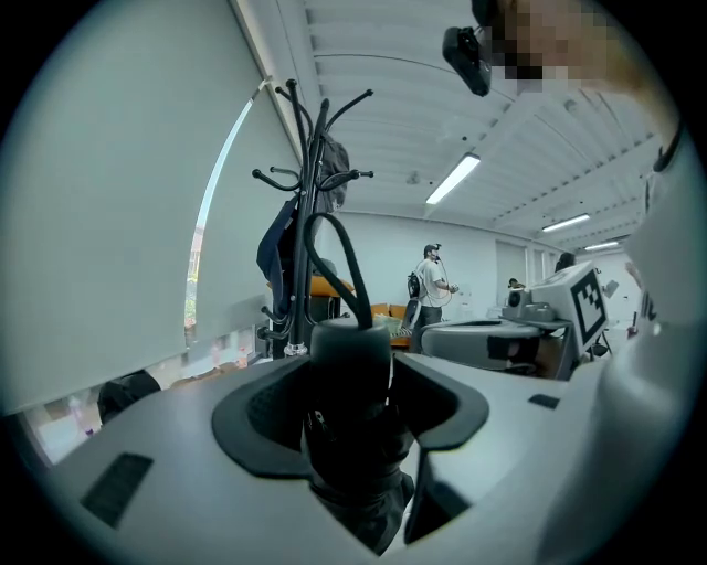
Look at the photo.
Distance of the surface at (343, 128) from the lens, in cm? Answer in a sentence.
The surface at (343, 128) lies at roughly 144.6 cm from the camera.
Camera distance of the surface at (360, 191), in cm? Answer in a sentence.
The estimated depth of the surface at (360, 191) from the camera is 276.3 cm.
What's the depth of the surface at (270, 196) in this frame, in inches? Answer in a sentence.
From the viewpoint of this photo, the surface at (270, 196) is 46.7 in away.
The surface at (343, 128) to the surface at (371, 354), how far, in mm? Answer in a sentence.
Measured in 3D, the distance from the surface at (343, 128) to the surface at (371, 354) is 2167 mm.
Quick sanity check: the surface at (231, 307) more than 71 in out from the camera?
no
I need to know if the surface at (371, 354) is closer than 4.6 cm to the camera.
no
